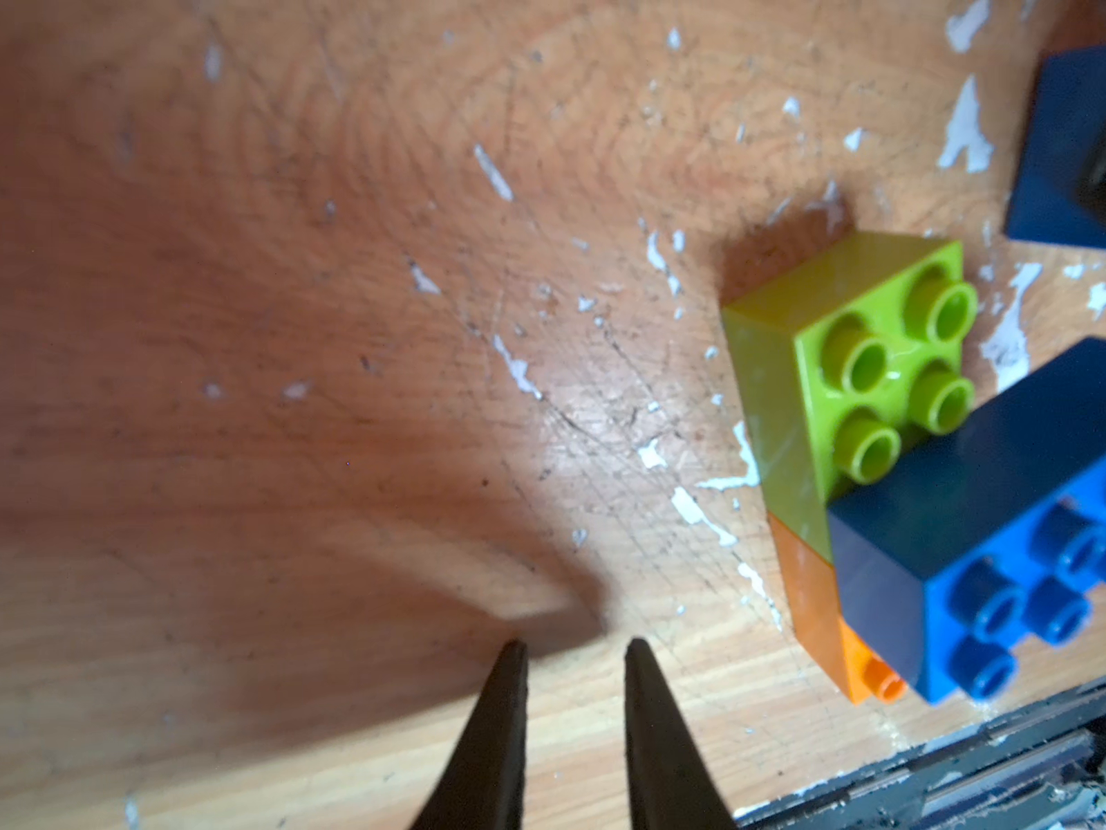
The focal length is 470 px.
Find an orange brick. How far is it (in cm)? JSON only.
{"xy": [865, 678], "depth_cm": 10.7}
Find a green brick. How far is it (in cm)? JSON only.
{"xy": [846, 338], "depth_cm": 7.1}
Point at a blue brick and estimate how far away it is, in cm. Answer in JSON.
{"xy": [1026, 508], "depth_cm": 7.2}
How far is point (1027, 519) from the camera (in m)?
0.07
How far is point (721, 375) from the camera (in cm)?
9.0
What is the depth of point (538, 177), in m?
0.07
